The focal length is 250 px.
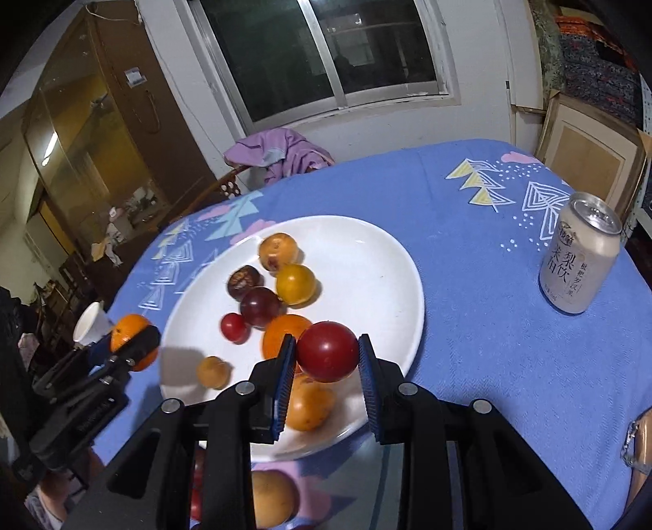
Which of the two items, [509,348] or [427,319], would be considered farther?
[427,319]

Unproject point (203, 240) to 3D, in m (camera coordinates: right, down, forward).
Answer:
(-0.229, -0.069, 0.419)

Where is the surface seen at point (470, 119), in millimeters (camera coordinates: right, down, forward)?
(699, -778, 898)

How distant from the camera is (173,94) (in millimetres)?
881

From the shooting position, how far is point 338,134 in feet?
3.566

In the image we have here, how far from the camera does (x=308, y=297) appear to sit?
224 mm

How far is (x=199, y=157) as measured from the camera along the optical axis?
3.755 ft

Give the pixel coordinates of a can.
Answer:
(579, 261)

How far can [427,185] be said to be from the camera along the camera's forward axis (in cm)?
32.2

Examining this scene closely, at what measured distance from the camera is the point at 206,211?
1.700 ft

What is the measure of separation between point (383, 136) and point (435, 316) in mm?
1145

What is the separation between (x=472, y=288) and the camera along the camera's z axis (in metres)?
0.198

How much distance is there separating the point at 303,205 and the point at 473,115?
1.131 metres

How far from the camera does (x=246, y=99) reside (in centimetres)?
108.4

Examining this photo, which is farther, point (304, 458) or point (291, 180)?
point (291, 180)

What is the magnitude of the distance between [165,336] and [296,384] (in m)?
0.168

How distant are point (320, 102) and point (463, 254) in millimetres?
1232

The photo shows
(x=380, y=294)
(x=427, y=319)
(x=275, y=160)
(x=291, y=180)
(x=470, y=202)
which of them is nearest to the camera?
(x=427, y=319)

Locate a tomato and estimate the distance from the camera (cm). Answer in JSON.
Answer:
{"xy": [327, 357], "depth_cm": 10.5}
